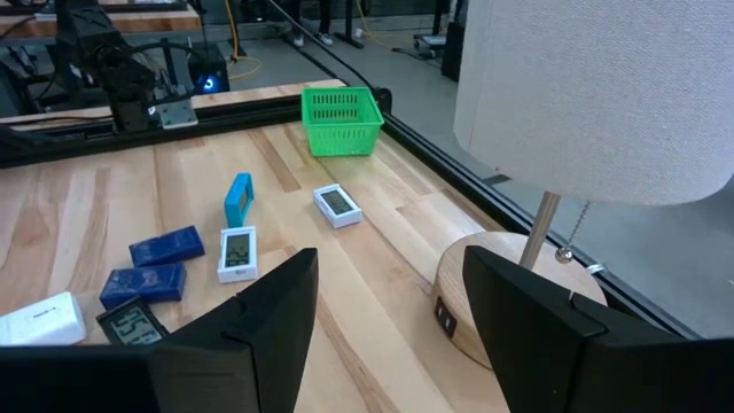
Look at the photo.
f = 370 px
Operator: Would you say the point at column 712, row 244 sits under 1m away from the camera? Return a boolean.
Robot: false
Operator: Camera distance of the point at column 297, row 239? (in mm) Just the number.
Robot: 405
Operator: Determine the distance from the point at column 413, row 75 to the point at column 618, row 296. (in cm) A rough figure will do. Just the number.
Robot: 344
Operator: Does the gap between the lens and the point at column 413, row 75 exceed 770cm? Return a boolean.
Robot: false
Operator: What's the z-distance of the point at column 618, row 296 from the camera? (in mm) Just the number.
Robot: 333
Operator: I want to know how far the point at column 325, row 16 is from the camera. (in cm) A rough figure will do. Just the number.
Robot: 438
